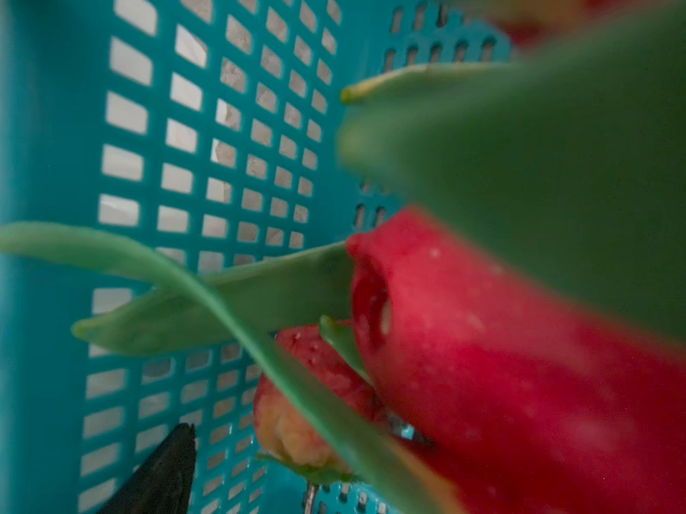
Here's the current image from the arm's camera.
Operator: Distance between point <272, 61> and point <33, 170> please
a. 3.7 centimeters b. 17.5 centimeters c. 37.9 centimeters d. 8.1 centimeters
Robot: d. 8.1 centimeters
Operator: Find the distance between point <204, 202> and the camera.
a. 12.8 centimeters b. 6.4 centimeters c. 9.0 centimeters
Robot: c. 9.0 centimeters
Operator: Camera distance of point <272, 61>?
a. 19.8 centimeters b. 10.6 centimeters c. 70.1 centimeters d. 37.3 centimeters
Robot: b. 10.6 centimeters
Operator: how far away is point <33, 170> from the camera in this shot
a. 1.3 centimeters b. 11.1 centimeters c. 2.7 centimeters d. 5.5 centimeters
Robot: d. 5.5 centimeters
